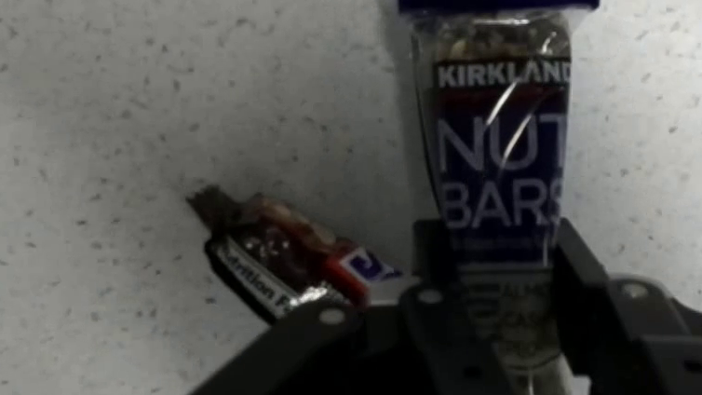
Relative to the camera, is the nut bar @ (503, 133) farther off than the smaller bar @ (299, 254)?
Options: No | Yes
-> No
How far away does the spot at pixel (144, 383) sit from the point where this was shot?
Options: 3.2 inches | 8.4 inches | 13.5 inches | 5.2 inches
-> 8.4 inches
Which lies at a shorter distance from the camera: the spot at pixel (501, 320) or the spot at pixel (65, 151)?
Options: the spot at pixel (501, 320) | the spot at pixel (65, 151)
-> the spot at pixel (501, 320)
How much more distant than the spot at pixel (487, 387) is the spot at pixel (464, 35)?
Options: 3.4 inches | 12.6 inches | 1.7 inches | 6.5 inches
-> 1.7 inches
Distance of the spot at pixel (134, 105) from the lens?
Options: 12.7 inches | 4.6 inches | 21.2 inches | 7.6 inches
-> 7.6 inches
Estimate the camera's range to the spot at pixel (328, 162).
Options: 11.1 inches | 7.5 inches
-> 7.5 inches
